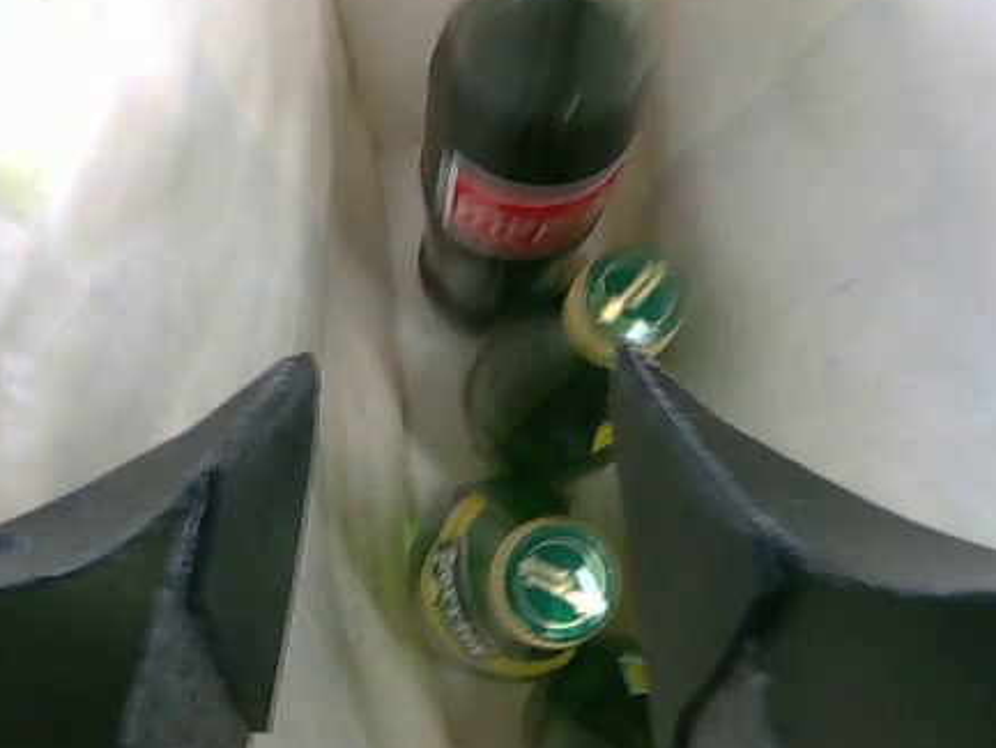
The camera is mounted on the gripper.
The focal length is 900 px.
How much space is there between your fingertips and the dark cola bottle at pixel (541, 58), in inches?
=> I estimate 3.9 inches.
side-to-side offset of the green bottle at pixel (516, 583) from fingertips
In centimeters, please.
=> 1.2 centimeters right to line up with the green bottle at pixel (516, 583).
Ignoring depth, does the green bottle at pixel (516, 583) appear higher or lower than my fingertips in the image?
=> The green bottle at pixel (516, 583) is lower in the image.
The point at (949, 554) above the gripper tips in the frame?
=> No.
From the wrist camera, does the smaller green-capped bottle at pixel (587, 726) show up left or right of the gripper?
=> Right!
